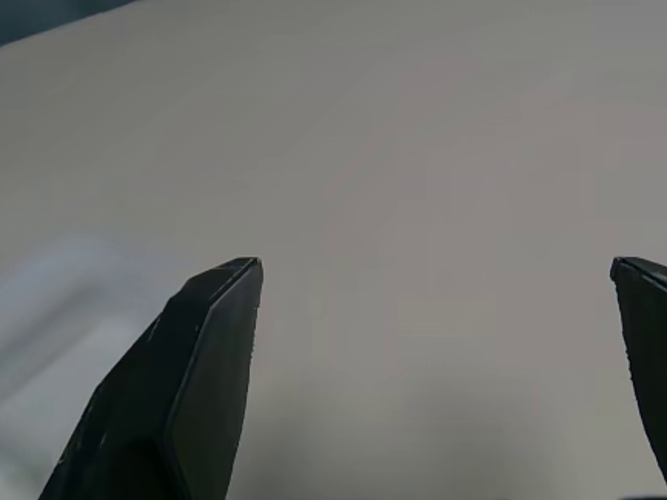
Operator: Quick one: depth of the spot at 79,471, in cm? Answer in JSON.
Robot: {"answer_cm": 7.3}
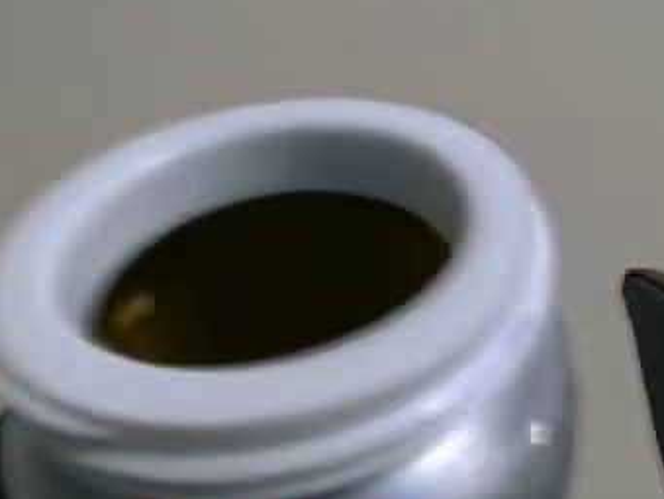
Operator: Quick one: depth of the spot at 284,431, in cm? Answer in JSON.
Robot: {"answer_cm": 6.6}
